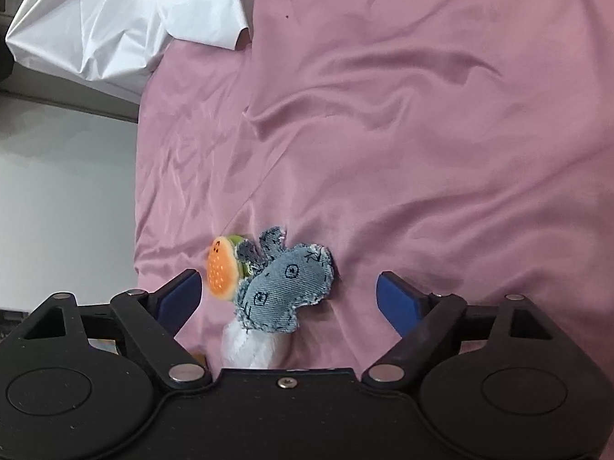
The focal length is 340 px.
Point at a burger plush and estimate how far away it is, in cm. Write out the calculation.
Location: (221, 267)
Edges: (228, 236), (228, 300)
Span in the image = 300 - 236 = 64 px
Actual span ~ 4.6 cm
Distance from the camera = focal length * actual span / span in the image = 340 * 4.6 / 64 = 24.4 cm
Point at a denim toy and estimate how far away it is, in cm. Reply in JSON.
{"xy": [285, 287], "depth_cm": 18.1}
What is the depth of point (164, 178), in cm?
43.1
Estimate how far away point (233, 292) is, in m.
0.226
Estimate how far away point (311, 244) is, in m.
0.203
